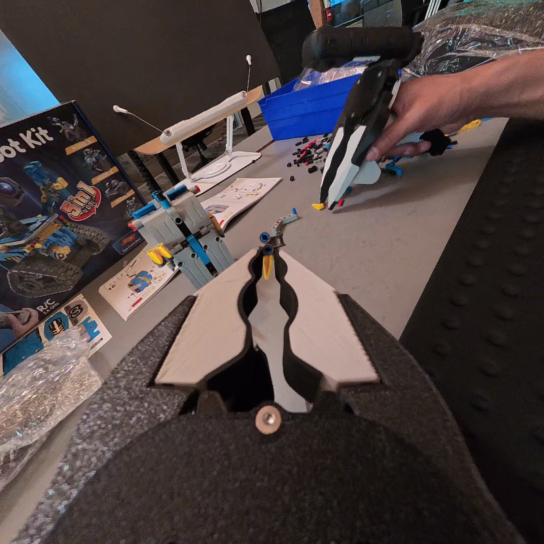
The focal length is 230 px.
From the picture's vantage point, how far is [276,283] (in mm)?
264

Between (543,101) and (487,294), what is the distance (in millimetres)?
244

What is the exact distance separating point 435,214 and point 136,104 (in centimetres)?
52.7

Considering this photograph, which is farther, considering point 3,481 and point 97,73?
point 97,73

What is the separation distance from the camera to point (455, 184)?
28.5 cm

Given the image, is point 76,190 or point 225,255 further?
point 76,190

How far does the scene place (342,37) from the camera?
226mm

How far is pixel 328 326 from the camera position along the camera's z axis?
0.265 ft

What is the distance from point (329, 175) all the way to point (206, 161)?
273.5cm

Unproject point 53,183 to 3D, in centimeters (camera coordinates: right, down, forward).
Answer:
(-31.7, -12.9, 33.1)

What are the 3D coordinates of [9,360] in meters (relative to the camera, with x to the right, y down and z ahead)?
(-0.368, 0.124, 0.320)

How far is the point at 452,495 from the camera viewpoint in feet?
0.135

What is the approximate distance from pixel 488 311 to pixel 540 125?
0.305 m

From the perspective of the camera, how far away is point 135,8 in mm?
405

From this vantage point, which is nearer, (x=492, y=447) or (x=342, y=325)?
(x=342, y=325)

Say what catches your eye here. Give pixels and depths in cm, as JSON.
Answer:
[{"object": "blue bin", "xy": [303, 112], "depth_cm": 55.5}, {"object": "open booklet", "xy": [241, 191], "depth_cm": 47.4}, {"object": "grey table", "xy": [368, 265], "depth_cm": 24.1}, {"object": "kit box", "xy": [44, 206], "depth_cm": 33.1}, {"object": "black mat", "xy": [485, 294], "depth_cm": 16.3}]

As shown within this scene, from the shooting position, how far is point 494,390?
12.6 cm

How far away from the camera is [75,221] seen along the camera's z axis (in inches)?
14.34
